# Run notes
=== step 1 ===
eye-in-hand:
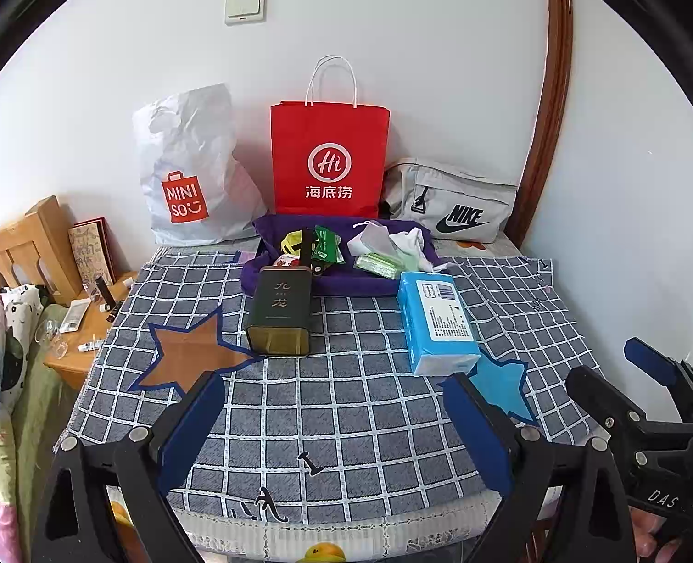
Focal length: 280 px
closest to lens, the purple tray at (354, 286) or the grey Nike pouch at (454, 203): purple tray
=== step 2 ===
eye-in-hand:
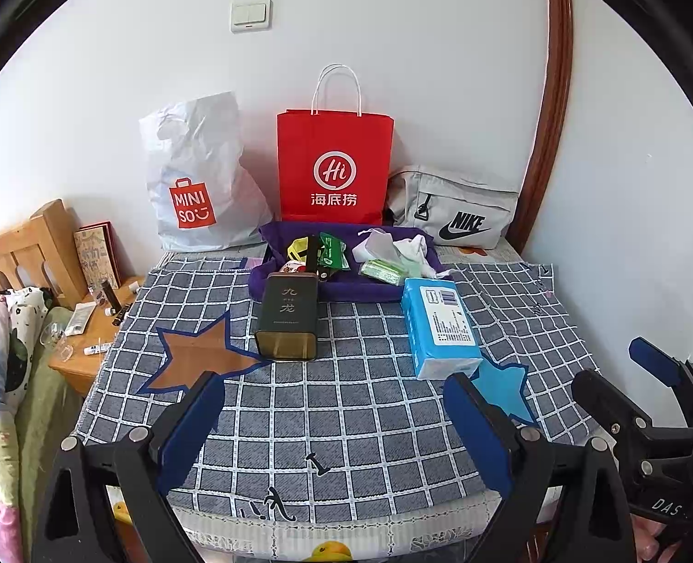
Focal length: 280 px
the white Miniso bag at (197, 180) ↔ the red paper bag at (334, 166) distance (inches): 10.5
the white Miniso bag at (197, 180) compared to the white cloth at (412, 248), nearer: white Miniso bag
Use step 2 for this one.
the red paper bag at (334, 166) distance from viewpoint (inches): 21.1
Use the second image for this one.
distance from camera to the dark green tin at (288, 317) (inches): 14.0
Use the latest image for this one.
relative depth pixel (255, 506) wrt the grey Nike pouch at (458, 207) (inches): -15.3
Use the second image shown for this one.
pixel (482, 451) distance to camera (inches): 2.9
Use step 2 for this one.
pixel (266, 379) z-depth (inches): 13.7
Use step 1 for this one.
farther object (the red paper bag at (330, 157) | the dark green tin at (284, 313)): red paper bag
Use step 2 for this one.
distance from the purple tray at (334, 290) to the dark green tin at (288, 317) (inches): 4.7
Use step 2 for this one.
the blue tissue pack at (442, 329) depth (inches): 14.6
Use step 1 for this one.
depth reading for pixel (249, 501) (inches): 8.4
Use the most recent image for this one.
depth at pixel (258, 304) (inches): 17.6
